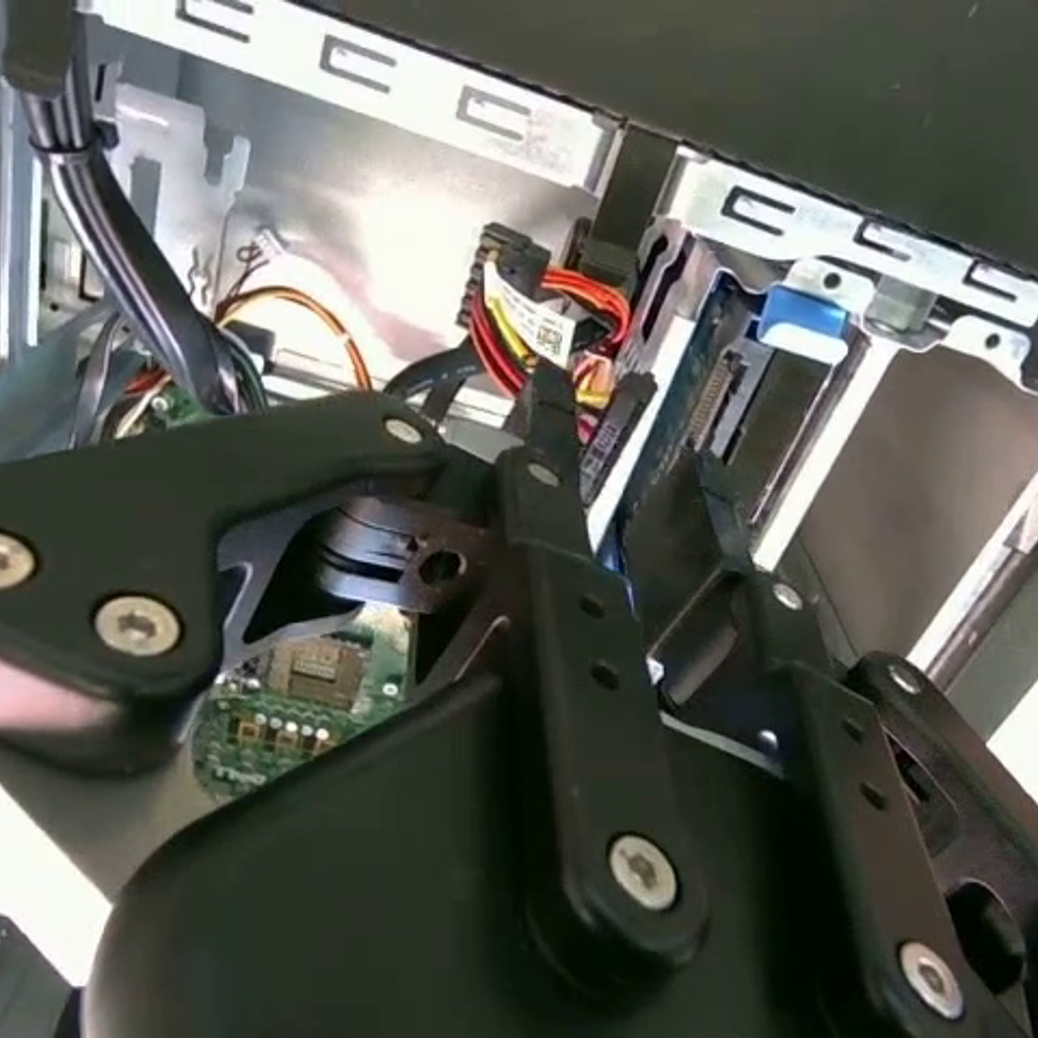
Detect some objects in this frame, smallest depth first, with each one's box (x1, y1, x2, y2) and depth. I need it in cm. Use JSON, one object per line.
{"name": "blue plastic latch", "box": [757, 285, 848, 365], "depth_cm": 16.2}
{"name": "black cable bundle", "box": [22, 19, 238, 413], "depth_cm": 18.9}
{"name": "orange wire", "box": [543, 268, 631, 344], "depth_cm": 21.1}
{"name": "green circuit board", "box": [192, 606, 409, 800], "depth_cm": 40.3}

